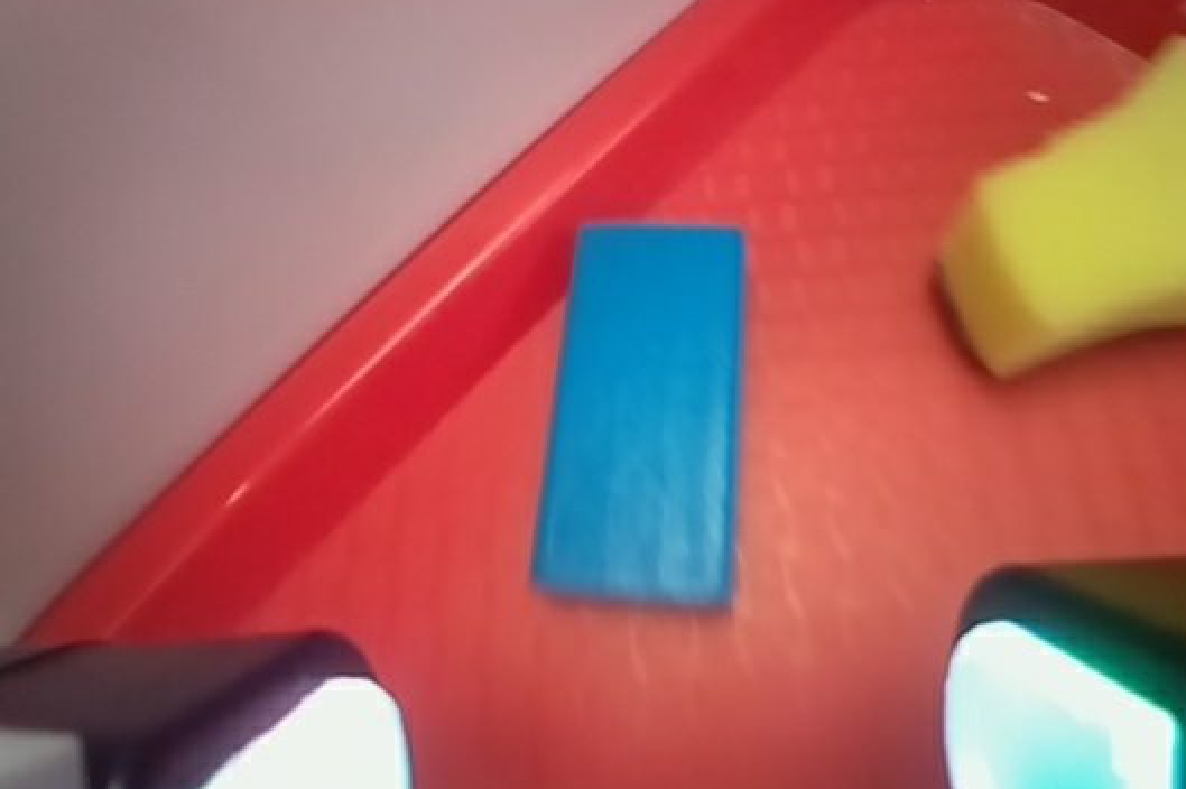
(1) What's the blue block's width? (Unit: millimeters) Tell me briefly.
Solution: roughly 31 mm
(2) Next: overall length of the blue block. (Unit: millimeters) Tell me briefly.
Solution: around 66 mm
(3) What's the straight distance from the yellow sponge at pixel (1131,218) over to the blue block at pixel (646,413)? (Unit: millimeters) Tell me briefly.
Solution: roughly 83 mm
